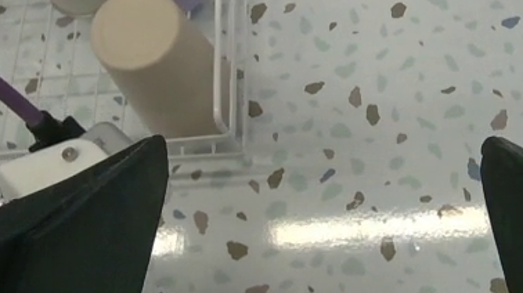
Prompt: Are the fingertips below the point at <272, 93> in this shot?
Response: Yes.

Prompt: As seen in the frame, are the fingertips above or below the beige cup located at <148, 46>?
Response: The fingertips appear below the beige cup located at <148, 46> in the frame.

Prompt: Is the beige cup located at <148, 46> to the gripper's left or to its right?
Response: Looks like left.

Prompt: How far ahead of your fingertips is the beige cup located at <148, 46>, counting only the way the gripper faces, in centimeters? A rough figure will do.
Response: 16 cm along the approach axis.

